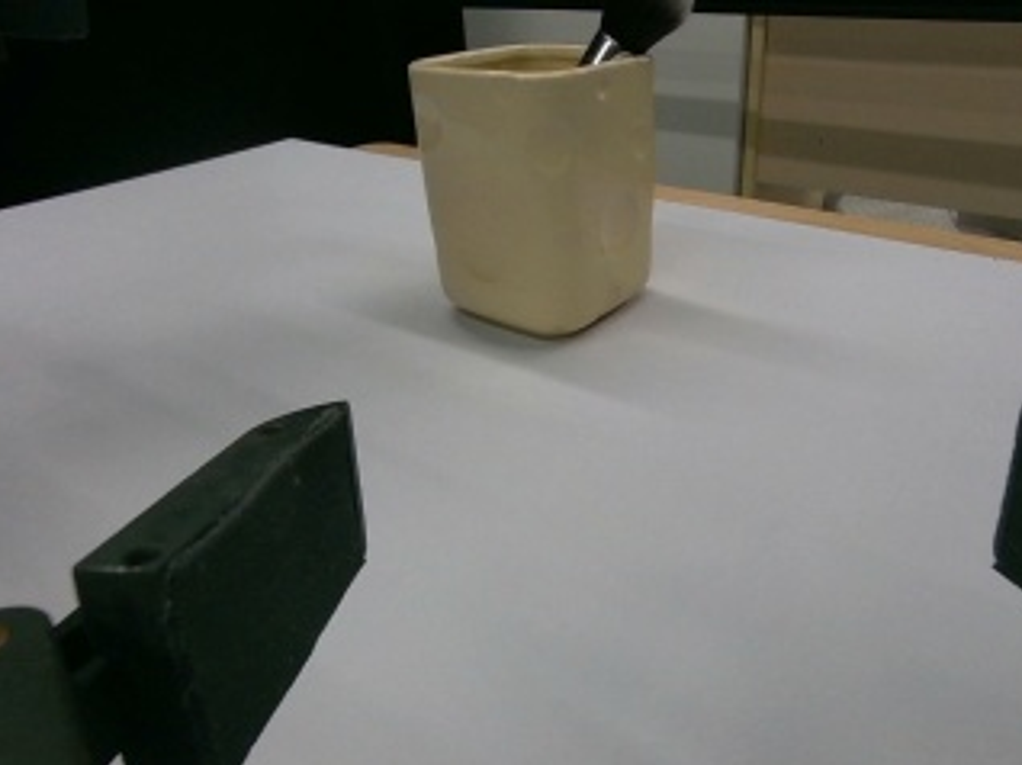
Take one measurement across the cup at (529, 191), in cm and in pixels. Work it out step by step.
True size ≈ 9.7 cm
Endpoints: (428, 196), (652, 185)
Size in the image = sqrt((652 - 428)^2 + (196 - 185)^2) = 224 px
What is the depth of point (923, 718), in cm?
15.5
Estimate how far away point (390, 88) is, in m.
1.227
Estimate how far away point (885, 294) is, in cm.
34.4
